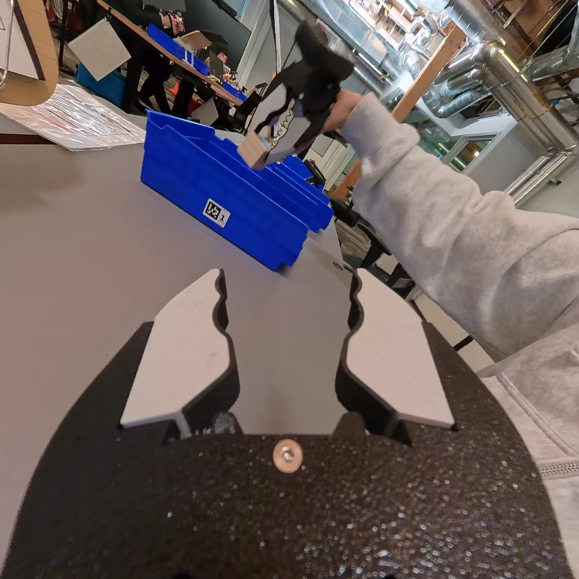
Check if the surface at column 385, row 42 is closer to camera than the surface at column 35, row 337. nope
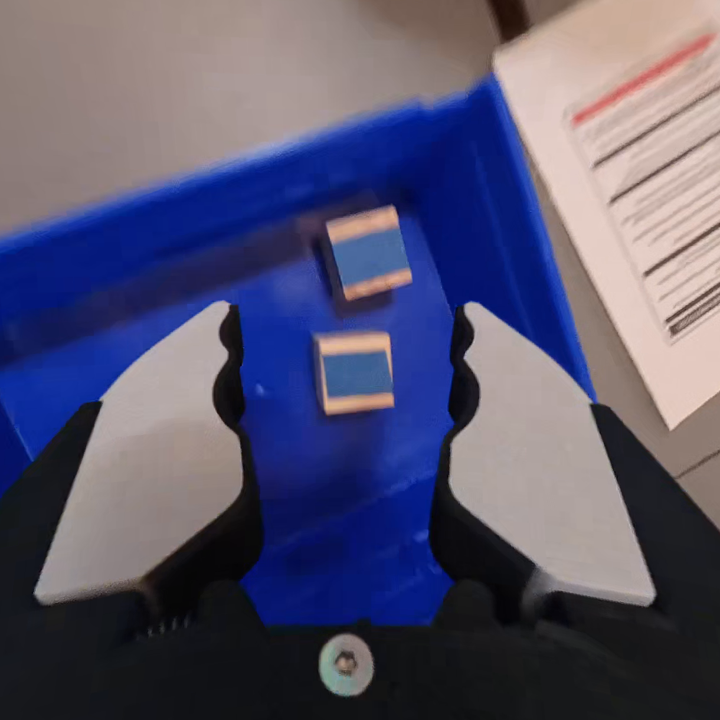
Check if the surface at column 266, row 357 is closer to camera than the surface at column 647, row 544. nope
